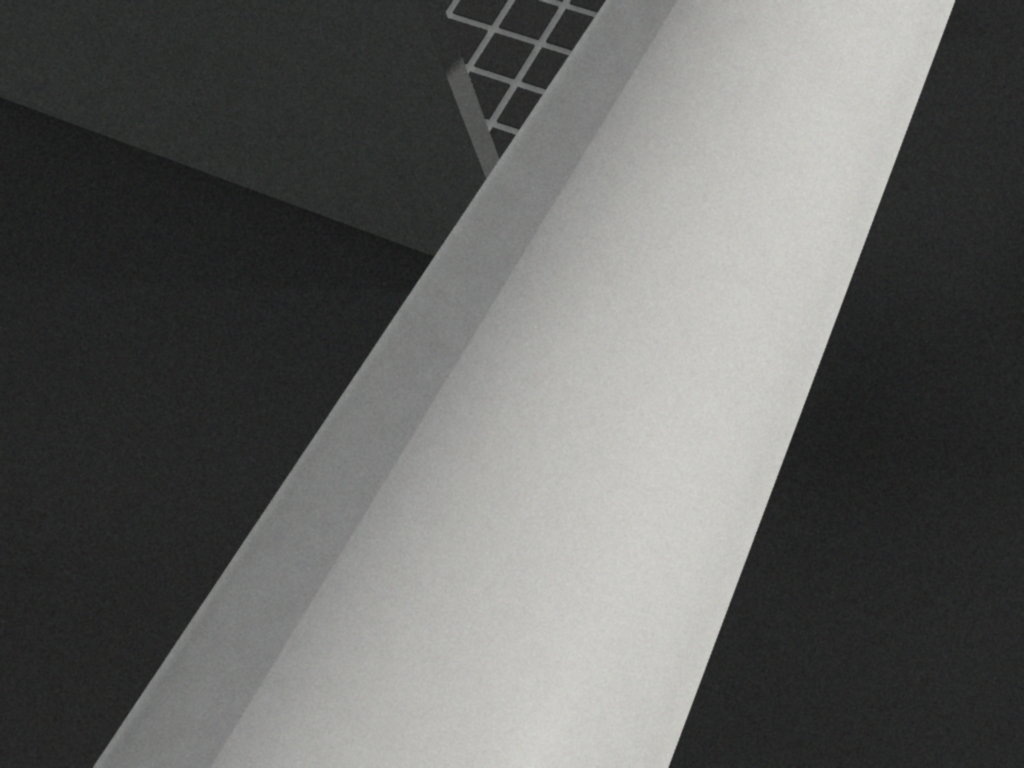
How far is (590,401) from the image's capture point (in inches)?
7.39

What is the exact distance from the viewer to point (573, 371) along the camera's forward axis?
7.46 inches

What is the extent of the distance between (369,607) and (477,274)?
0.057 meters

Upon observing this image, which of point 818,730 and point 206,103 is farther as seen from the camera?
point 206,103

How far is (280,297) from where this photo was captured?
1.812ft

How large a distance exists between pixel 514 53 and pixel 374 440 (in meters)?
0.408

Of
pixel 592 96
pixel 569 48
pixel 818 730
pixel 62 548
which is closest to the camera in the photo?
pixel 592 96

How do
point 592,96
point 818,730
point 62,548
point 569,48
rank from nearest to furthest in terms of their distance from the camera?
point 592,96 → point 818,730 → point 62,548 → point 569,48

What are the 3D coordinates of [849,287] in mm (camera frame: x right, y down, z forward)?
(109, -31, 525)

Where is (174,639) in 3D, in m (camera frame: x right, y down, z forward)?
(-0.103, 0.078, 0.496)

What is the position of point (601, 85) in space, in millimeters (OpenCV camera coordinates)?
(13, -43, 237)

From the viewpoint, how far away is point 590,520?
7.00 inches

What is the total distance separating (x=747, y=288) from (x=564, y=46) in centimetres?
37.7

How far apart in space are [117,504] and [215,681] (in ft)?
1.220

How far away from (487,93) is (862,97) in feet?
1.077

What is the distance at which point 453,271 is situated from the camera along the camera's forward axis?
211 mm

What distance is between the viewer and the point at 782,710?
0.460m

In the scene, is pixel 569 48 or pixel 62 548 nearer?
pixel 62 548

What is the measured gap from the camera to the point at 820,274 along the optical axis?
22.7cm

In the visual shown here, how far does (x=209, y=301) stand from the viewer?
21.86 inches

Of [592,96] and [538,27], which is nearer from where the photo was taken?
[592,96]

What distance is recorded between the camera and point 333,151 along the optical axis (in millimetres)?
506

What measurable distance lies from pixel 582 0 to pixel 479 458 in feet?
1.408
